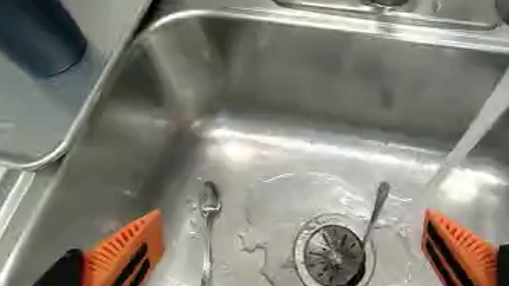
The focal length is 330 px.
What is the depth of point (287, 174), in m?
0.499
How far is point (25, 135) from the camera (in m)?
0.295
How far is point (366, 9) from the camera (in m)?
0.357
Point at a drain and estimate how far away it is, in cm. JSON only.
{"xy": [334, 261], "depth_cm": 45.7}
